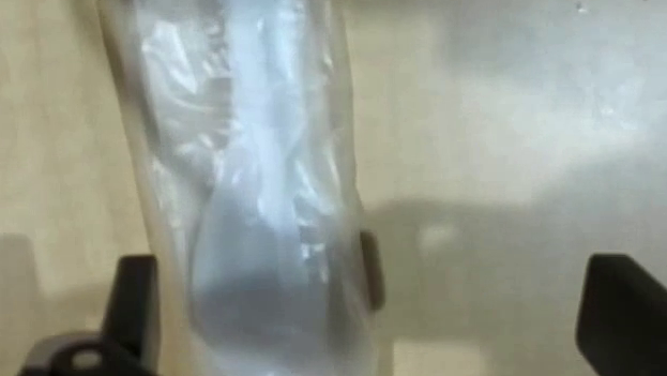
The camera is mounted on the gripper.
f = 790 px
deeper of point <648, 375> and point <115, 341>	Point <648, 375>
distance camera to point <298, 298>	191 mm
depth to point <604, 367>	160 mm
depth of point <436, 349>	217 mm
sensor-to-point <637, 244> distance	228 mm
viewer distance to point <333, 226>	197 mm
dist point <115, 341> to point <637, 244>	158 mm
